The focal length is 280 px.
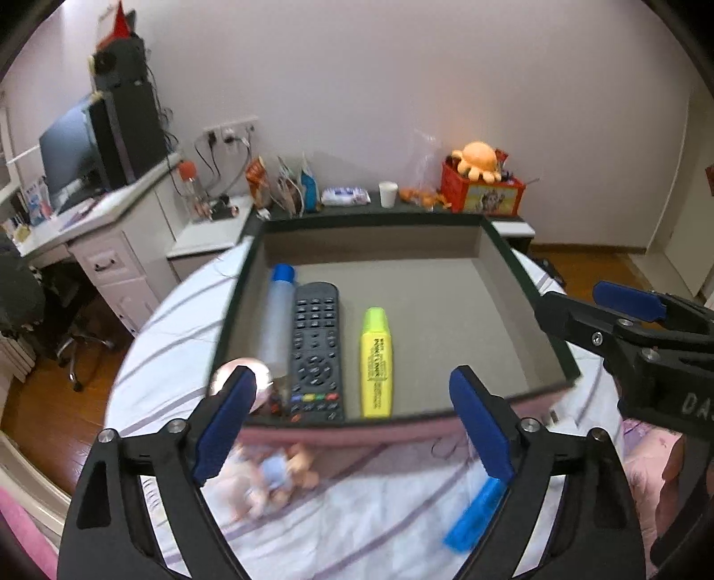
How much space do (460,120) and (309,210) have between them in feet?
2.445

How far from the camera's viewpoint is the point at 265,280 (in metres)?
0.305

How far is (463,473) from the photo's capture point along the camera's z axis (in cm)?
16.1

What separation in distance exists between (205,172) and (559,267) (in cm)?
203.5

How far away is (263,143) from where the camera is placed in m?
0.950

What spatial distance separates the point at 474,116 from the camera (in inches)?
35.63

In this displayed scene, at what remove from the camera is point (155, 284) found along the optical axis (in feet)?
2.536

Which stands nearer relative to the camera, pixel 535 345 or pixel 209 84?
pixel 535 345

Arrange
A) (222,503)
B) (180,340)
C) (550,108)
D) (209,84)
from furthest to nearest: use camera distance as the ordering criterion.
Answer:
(550,108), (209,84), (180,340), (222,503)

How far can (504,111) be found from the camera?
874 millimetres

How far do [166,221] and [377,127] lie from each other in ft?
2.921

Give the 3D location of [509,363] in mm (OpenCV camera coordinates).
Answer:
(149, 66, 221)

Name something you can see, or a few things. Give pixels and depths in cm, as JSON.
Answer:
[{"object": "black remote control", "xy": [316, 348], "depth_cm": 22.7}, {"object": "grey tray", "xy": [513, 286], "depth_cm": 24.7}, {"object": "highlighter", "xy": [376, 362], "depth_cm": 21.7}, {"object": "blue cap", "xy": [283, 274], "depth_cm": 28.1}]

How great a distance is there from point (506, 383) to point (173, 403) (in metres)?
0.302

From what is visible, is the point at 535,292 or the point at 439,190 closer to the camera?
the point at 535,292

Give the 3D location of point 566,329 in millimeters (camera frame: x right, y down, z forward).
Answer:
(88, 15, 86)

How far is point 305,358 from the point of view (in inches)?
8.72

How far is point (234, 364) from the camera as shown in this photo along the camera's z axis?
177mm
